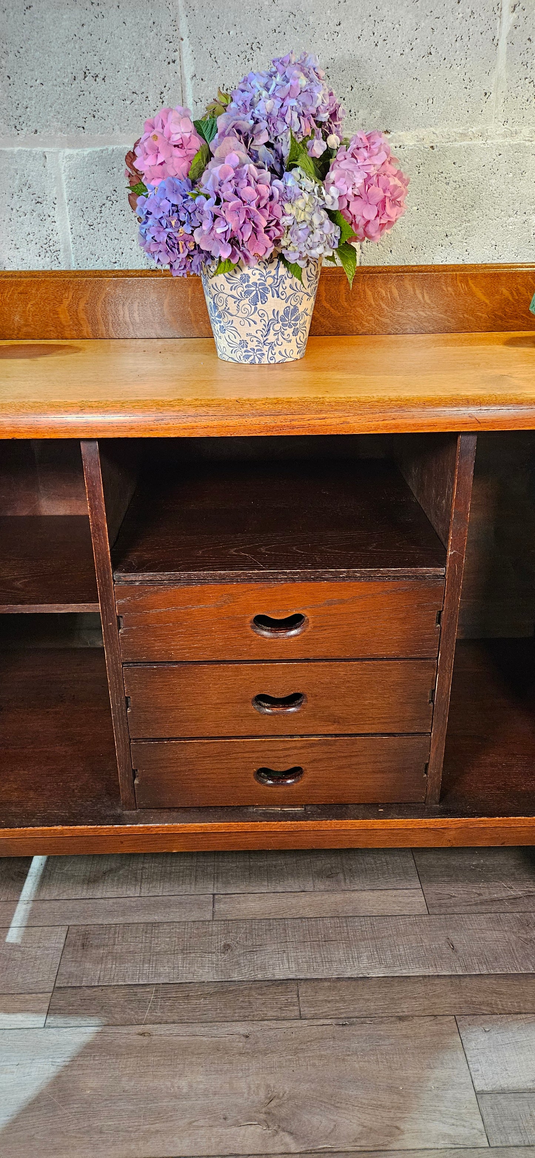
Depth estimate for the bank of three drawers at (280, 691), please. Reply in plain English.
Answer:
Its depth is about 1.50 m.
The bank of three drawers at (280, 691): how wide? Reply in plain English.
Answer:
Best guess: 0.46 m.
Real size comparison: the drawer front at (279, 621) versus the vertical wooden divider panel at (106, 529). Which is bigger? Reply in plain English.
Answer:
The vertical wooden divider panel, by longest dimension.
